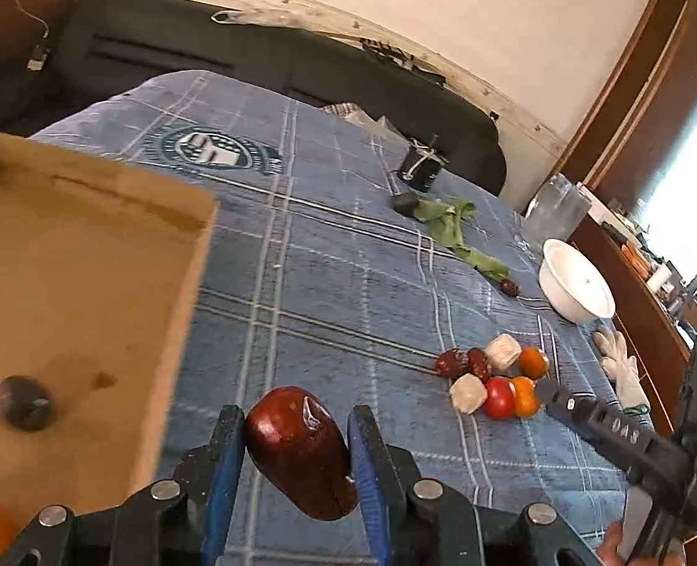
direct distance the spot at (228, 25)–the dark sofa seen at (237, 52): 11.7 cm
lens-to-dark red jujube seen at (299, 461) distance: 10.3 cm
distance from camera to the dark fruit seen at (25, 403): 10.8 cm
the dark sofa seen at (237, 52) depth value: 111.5 cm
